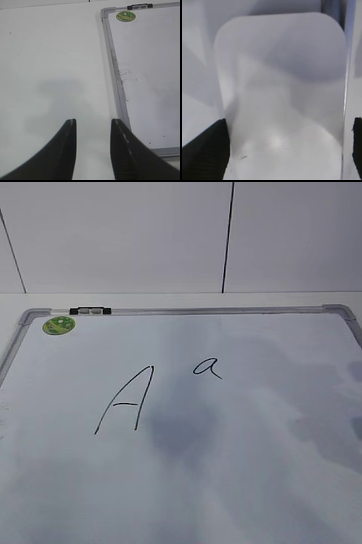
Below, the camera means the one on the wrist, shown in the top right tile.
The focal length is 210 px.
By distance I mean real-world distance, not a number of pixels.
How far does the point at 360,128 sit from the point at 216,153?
0.073 meters

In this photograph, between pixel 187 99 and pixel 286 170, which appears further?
pixel 187 99

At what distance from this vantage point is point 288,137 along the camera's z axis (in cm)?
11.9

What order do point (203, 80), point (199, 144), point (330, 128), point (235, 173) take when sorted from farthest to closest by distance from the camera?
point (235, 173), point (203, 80), point (330, 128), point (199, 144)

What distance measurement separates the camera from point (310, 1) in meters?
0.118

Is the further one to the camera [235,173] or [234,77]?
[235,173]

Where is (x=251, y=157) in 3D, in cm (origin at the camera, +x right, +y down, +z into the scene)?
(-1.2, 3.9, 12.6)

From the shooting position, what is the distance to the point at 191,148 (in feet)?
0.304

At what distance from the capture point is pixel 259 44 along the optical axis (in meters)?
0.105

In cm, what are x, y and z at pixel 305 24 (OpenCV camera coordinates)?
(1.6, -3.1, 10.1)

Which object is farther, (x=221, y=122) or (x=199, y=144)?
(x=221, y=122)

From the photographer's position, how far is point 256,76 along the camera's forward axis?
0.109 meters

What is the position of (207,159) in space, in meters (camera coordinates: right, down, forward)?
(-0.028, 0.030, 0.096)

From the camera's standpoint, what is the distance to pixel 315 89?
0.356ft

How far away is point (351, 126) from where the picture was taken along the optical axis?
163 mm

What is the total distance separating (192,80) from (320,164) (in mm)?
97

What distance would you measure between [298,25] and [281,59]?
18 millimetres

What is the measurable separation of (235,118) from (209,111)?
48 millimetres

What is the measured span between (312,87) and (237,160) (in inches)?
2.38

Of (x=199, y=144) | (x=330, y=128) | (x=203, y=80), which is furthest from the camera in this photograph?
(x=203, y=80)

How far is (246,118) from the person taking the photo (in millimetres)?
116

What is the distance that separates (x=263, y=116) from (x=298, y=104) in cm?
2.0

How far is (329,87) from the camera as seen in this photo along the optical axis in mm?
107
